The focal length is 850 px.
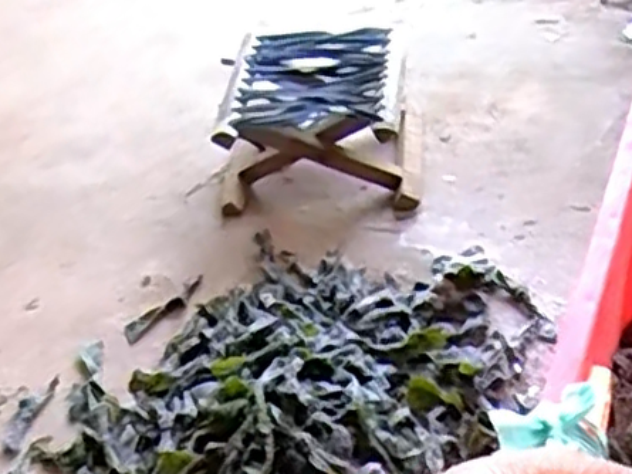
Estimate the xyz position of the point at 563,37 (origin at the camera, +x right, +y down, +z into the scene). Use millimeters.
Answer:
(405, -327, 1382)

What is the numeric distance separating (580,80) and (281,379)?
788 mm

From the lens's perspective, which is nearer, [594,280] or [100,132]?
[594,280]

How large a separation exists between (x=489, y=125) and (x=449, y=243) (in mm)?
276

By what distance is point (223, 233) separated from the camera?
3.548 feet

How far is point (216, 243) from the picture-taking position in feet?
3.485

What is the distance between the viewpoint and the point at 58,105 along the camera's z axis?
4.640ft

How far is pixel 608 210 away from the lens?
0.566m

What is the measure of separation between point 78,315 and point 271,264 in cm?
23.3

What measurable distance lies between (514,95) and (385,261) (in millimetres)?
425

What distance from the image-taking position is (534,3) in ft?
4.880

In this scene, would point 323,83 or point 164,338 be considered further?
point 323,83

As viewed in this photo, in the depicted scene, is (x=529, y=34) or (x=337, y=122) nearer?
(x=337, y=122)

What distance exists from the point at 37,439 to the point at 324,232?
16.15 inches

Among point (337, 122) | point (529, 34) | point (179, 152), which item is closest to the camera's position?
point (337, 122)

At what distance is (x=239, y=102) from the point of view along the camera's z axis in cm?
106.9

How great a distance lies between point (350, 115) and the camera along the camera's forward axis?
101.8 cm

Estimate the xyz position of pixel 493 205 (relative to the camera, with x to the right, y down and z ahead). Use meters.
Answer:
(0.223, -0.040, 1.059)

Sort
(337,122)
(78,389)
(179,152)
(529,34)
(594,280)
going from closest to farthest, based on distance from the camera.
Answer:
(594,280) < (78,389) < (337,122) < (179,152) < (529,34)

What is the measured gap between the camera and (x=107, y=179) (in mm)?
1204

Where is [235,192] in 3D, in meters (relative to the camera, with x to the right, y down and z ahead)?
(-0.108, -0.060, 1.126)

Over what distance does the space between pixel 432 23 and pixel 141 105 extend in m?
0.533

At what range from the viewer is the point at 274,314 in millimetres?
907
